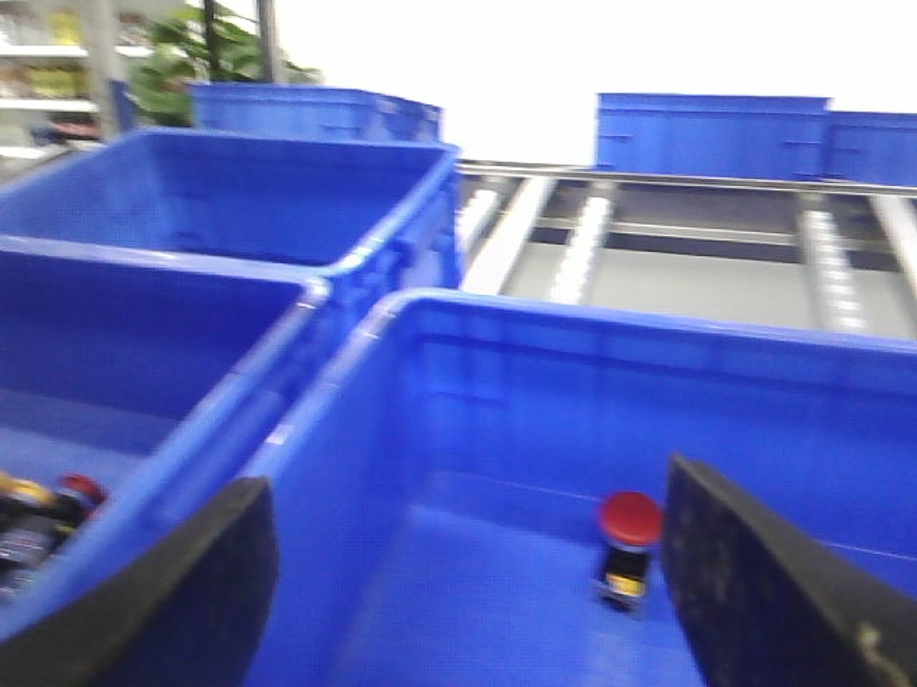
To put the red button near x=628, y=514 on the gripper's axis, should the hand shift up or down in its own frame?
down
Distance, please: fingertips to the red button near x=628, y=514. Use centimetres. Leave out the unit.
33.3
